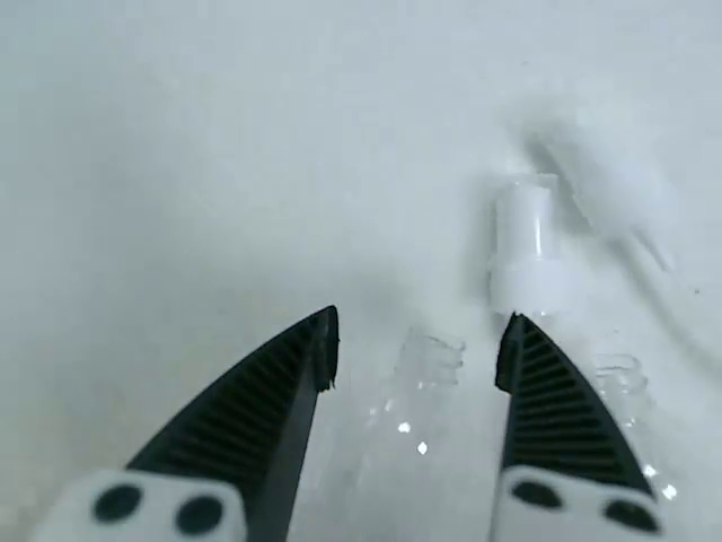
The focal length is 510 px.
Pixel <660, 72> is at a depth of one hundred sixty-three millimetres.
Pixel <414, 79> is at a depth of one hundred seventy-three millimetres.
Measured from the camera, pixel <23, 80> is one hundred ninety-one millimetres away.
